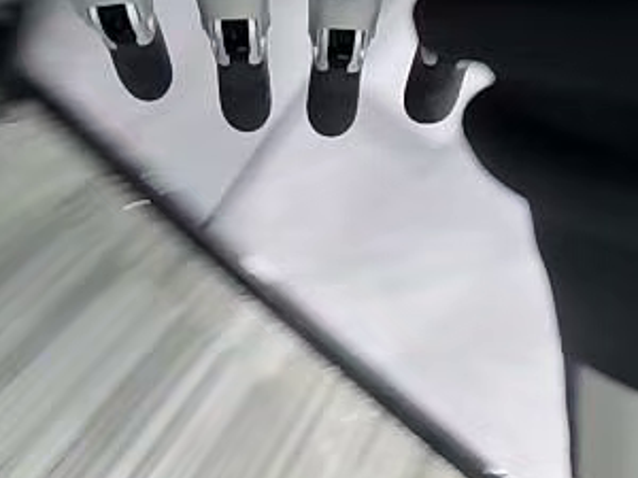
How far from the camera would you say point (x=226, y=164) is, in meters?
0.704

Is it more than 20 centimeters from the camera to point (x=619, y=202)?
No.

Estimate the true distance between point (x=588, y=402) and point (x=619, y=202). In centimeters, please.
3.4

